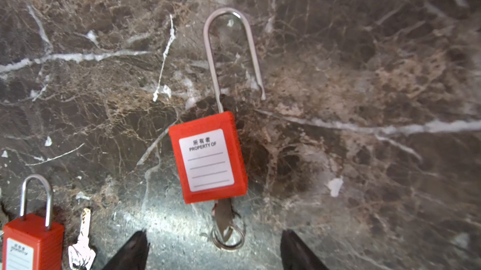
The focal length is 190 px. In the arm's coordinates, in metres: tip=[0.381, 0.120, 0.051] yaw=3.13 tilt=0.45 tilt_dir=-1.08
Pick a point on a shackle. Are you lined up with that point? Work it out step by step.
Shackle: at (224, 11)
Where the gripper would land: (223, 205)
Error right in the picture ≈ 0.001 m
Error up in the picture ≈ 0.119 m
Picture right, in the arm's axes = (cos(yaw), sin(yaw)) = (cos(3.13), sin(3.13)) = (-1.000, 0.012)
Picture up, in the arm's axes = (-sin(yaw), cos(yaw)) = (-0.012, -1.000)
Move = error right × picture right + error up × picture up = 0.001 × (-1.000, 0.012) + 0.119 × (-0.012, -1.000) = (-0.002, -0.119) m
Goal = tip + move = (0.381, 0.120) + (-0.002, -0.119) = (0.379, 0.001) m
Distance to move = √((-0.002)² + (-0.119)²) = 0.119 m
Lined up (within 0.02 m)? 0.119 ≥ 0.02, so no
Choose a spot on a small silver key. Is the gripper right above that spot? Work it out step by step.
Small silver key: at (82, 254)
Where the gripper would land: (223, 205)
Error right in the picture ≈ -0.120 m
Error up in the picture ≈ -0.051 m
Picture right, in the arm's axes = (cos(yaw), sin(yaw)) = (cos(3.13), sin(3.13)) = (-1.000, 0.012)
Picture up, in the arm's axes = (-sin(yaw), cos(yaw)) = (-0.012, -1.000)
Move = error right × picture right + error up × picture up = -0.120 × (-1.000, 0.012) + (-0.051) × (-0.012, -1.000) = (0.121, 0.050) m
Goal = tip + move = (0.381, 0.120) + (0.121, 0.050) = (0.502, 0.170) m
Distance to move = √(0.121² + 0.050²) = 0.131 m
Lined up (within 0.02 m)? 0.131 ≥ 0.02, so no
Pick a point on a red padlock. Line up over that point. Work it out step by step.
Red padlock: at (32, 245)
Where the gripper would land: (223, 205)
Error right in the picture ≈ -0.146 m
Error up in the picture ≈ -0.035 m
Picture right, in the arm's axes = (cos(yaw), sin(yaw)) = (cos(3.13), sin(3.13)) = (-1.000, 0.012)
Picture up, in the arm's axes = (-sin(yaw), cos(yaw)) = (-0.012, -1.000)
Move = error right × picture right + error up × picture up = -0.146 × (-1.000, 0.012) + (-0.035) × (-0.012, -1.000) = (0.146, 0.033) m
Goal = tip + move = (0.381, 0.120) + (0.146, 0.033) = (0.527, 0.153) m
Distance to move = √(0.146² + 0.033²) = 0.150 m
Already lined up (within 0.02 m)? 0.150 ≥ 0.02, so no
